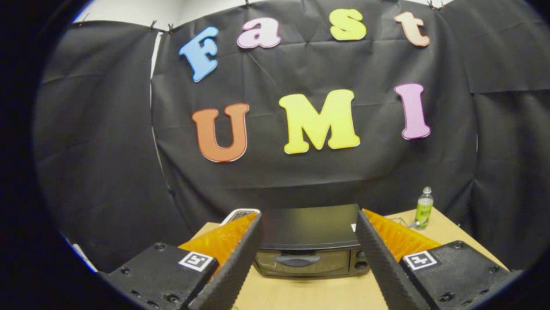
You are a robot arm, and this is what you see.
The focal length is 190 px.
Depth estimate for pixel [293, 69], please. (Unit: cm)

Around 81.0cm.

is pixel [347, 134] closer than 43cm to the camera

No.

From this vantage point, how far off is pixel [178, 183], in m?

Around 0.966m.

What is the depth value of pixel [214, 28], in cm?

Around 86.6cm.

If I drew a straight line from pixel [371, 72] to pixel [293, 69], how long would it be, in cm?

Around 37.8cm.

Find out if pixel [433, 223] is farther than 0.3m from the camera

Yes.

